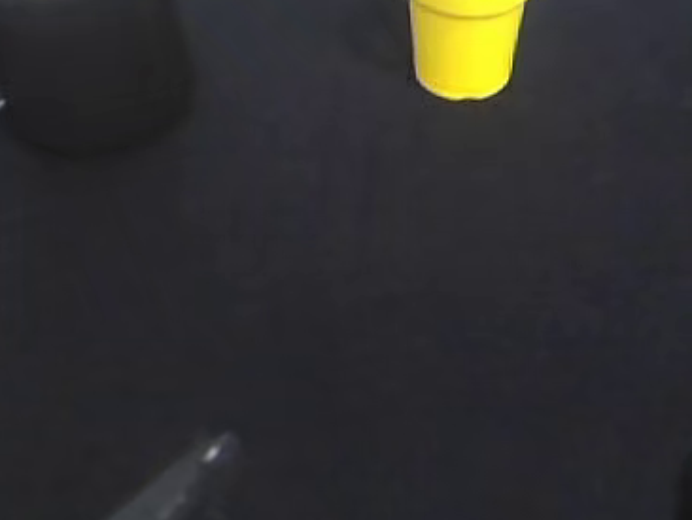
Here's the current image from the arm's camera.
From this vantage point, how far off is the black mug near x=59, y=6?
14.9 inches
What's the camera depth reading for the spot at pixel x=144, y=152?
17.0 inches
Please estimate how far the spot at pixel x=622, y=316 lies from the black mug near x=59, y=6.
9.9 inches
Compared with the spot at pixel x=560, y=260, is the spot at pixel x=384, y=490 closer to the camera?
yes
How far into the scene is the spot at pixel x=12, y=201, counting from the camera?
16.3 inches
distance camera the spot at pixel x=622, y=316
14.0 inches
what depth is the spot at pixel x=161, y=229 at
15.7 inches
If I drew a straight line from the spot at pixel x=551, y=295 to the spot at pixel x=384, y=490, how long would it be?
4.2 inches
